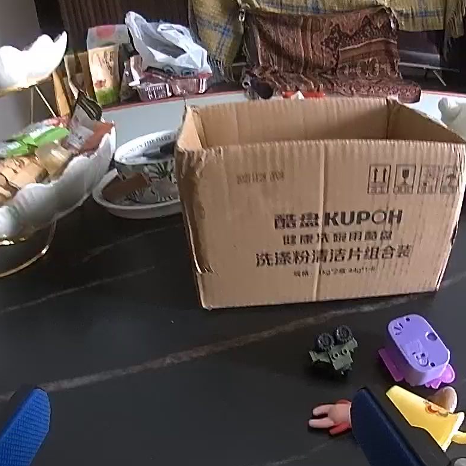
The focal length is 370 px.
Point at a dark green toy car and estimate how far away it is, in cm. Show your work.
Pixel: (332, 354)
Edge pixels: (327, 369), (344, 324)
Span in pixels = √((344 - 327)² + (369 - 324)²) = 48 px
Physical span ≈ 3.6 cm
Depth = focal length · physical span / span in pixels = 370 · 3.6 / 48 = 27.8 cm
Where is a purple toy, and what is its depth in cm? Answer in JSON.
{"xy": [417, 351], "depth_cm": 23.6}
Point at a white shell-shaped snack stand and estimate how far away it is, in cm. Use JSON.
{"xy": [37, 206], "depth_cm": 37.0}
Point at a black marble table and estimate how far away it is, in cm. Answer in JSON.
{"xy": [139, 405], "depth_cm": 27.3}
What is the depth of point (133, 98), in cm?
139.5
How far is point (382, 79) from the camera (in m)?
1.28
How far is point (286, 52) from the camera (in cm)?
133.3
